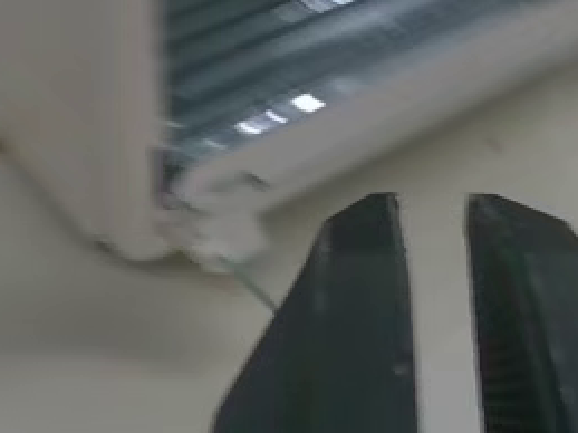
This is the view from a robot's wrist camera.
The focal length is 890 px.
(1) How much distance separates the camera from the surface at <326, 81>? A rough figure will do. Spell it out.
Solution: Twenty-nine centimetres.
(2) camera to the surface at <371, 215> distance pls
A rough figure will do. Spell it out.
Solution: Nine centimetres.
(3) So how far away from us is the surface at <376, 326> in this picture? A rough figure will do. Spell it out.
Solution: Seven centimetres.
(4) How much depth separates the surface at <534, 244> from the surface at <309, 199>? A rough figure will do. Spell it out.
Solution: Twenty centimetres.
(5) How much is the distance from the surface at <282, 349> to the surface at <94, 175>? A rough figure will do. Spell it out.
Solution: Nineteen centimetres.
